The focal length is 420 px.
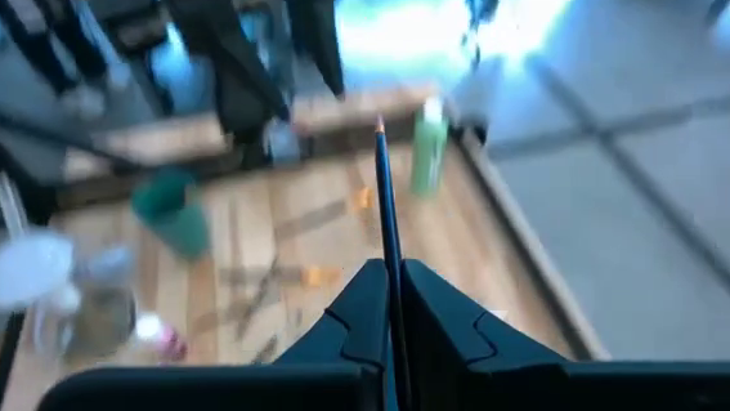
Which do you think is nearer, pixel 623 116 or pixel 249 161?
pixel 249 161

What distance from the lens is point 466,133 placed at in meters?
0.79

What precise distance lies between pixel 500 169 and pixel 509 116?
405 mm

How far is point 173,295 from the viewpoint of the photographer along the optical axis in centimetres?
61.5

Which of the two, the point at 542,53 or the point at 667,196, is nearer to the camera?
the point at 667,196

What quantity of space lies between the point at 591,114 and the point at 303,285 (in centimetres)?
209.9

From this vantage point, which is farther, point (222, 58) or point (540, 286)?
point (540, 286)

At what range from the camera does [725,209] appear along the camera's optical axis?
1.76 m

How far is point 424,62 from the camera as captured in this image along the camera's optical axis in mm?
2522

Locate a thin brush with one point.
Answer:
[385,226]

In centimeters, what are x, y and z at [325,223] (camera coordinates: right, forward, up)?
(-6.6, 69.1, -3.0)

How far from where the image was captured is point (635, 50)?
253.6 centimetres

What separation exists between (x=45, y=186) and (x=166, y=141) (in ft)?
0.70

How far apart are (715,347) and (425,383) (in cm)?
181.3

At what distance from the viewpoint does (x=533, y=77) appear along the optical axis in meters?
2.40

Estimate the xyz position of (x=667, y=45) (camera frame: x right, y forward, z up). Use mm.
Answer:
(1850, 2551, 975)

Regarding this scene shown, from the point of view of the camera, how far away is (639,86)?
2.31m

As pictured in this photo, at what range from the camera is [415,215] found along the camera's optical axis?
69.5 cm
